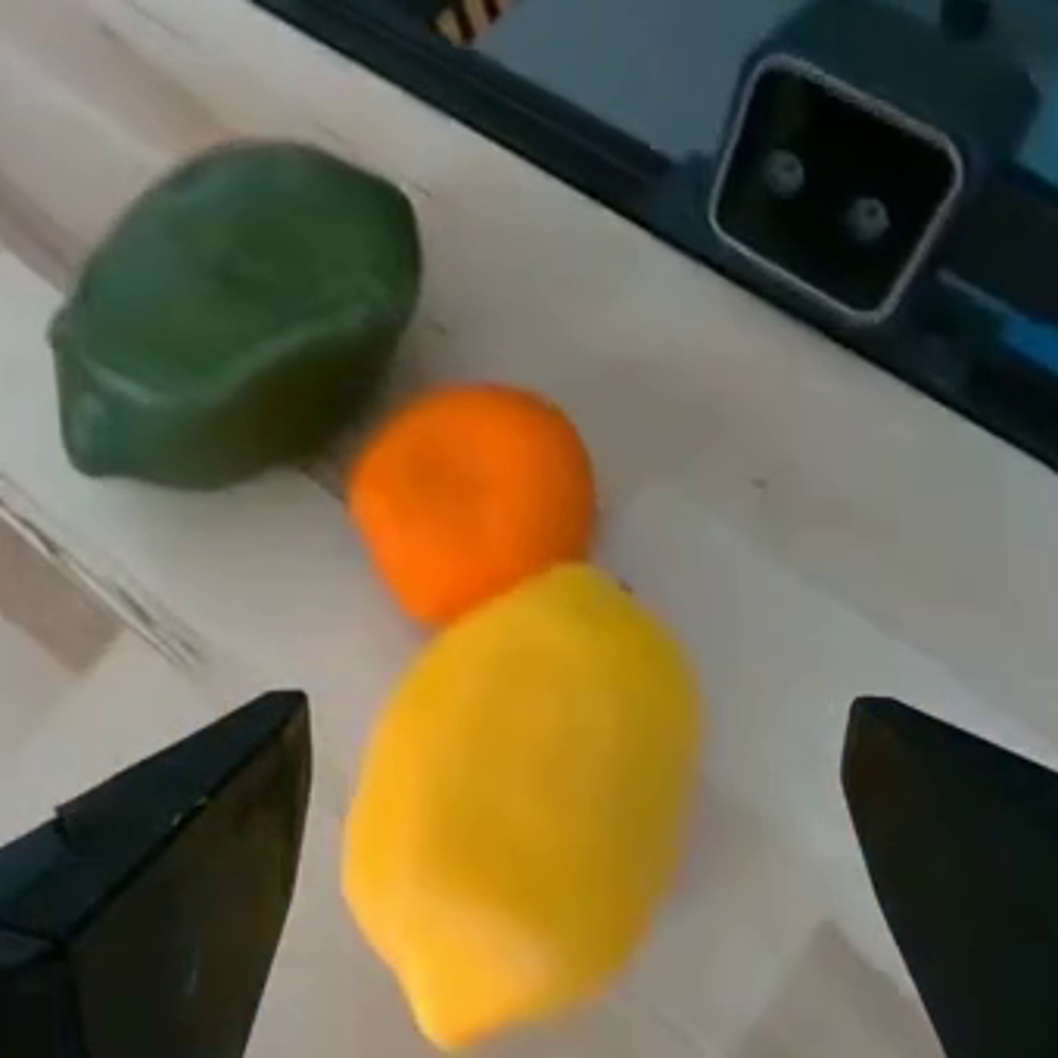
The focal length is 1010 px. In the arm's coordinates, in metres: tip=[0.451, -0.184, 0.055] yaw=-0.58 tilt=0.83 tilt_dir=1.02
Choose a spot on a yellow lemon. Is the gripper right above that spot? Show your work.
Yellow lemon: at (518, 791)
Where the gripper would land: (593, 791)
Offset right in the picture ≈ -0.010 m
Offset up in the picture ≈ 0.001 m
Picture right, in the arm's axes = (cos(yaw), sin(yaw)) = (cos(-0.58), sin(-0.58)) = (0.836, -0.548)
Picture up, in the arm's axes = (-sin(yaw), cos(yaw)) = (0.548, 0.836)
Move = offset right × picture right + offset up × picture up = -0.010 × (0.836, -0.548) + 0.001 × (0.548, 0.836) = (-0.008, 0.006) m
New position = tip + move = (0.451, -0.184) + (-0.008, 0.006) = (0.443, -0.178) m
Length of the move = √((-0.008)² + 0.006²) = 0.010 m
Lined up (within 0.02 m)? 0.010 < 0.02, so yes
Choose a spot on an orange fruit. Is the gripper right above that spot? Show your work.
Orange fruit: at (474, 496)
Where the gripper would land: (593, 791)
Offset right in the picture ≈ -0.017 m
Offset up in the picture ≈ 0.053 m
Picture right, in the arm's axes = (cos(yaw), sin(yaw)) = (cos(-0.58), sin(-0.58)) = (0.836, -0.548)
Picture up, in the arm's axes = (-sin(yaw), cos(yaw)) = (0.548, 0.836)
Move = offset right × picture right + offset up × picture up = -0.017 × (0.836, -0.548) + 0.053 × (0.548, 0.836) = (0.015, 0.054) m
New position = tip + move = (0.451, -0.184) + (0.015, 0.054) = (0.466, -0.130) m
Length of the move = √(0.015² + 0.054²) = 0.056 m
Lined up (within 0.02 m)? 0.056 ≥ 0.02, so no
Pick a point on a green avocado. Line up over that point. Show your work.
Green avocado: at (244, 312)
Where the gripper would land: (593, 791)
Offset right in the picture ≈ -0.054 m
Offset up in the picture ≈ 0.078 m
Picture right, in the arm's axes = (cos(yaw), sin(yaw)) = (cos(-0.58), sin(-0.58)) = (0.836, -0.548)
Picture up, in the arm's axes = (-sin(yaw), cos(yaw)) = (0.548, 0.836)
Move = offset right × picture right + offset up × picture up = -0.054 × (0.836, -0.548) + 0.078 × (0.548, 0.836) = (-0.002, 0.095) m
New position = tip + move = (0.451, -0.184) + (-0.002, 0.095) = (0.449, -0.089) m
Length of the move = √((-0.002)² + 0.095²) = 0.095 m
Lined up already (within 0.02 m)? 0.095 ≥ 0.02, so no
